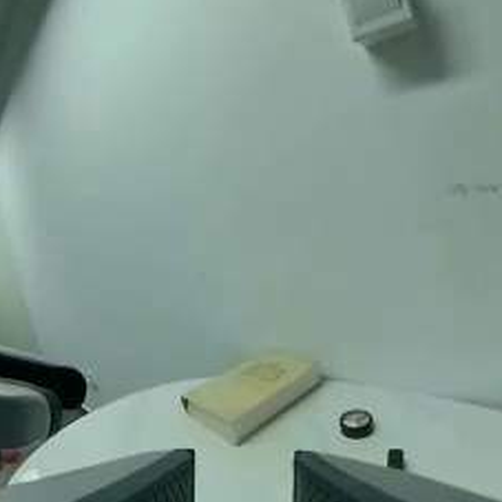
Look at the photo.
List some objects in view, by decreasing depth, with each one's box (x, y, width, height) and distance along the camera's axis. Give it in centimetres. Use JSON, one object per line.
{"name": "beige book", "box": [181, 354, 140, 91], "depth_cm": 52.3}
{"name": "black round tape roll", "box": [338, 409, 36, 31], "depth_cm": 45.3}

